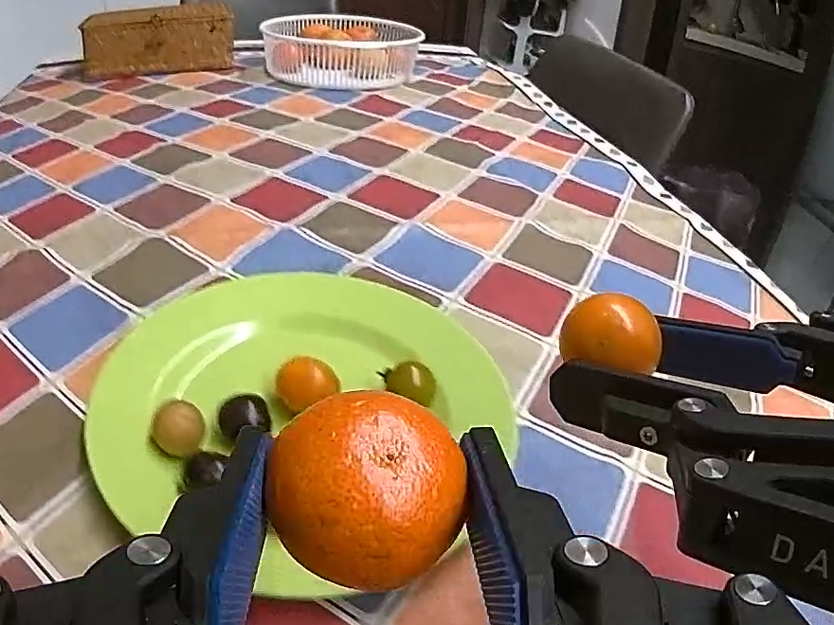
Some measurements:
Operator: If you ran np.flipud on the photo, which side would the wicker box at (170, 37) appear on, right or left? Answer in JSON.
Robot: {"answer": "left"}
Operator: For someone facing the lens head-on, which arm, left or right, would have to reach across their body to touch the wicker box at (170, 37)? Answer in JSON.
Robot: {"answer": "left"}
